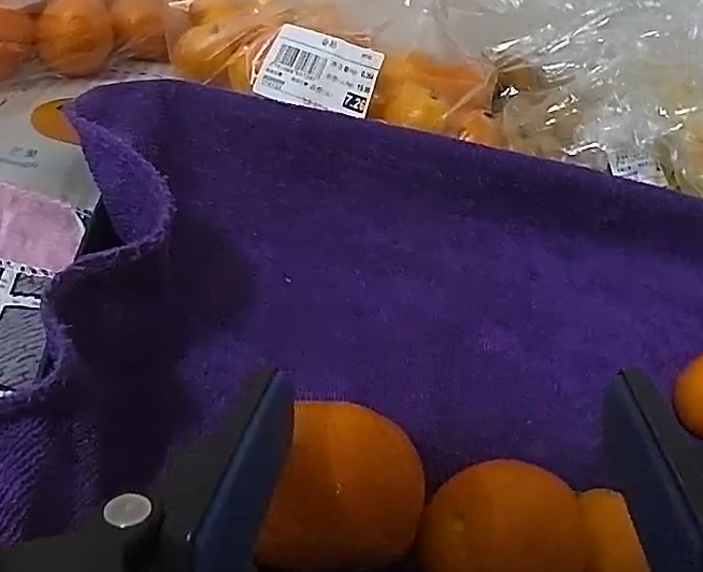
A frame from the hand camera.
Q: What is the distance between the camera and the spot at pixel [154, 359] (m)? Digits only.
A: 0.173
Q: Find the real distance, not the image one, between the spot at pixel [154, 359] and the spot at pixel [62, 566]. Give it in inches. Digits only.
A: 4.1
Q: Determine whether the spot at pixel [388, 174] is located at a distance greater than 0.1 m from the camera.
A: Yes
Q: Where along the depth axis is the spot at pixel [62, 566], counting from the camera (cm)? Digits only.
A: 7.0
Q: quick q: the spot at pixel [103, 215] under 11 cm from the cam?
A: No
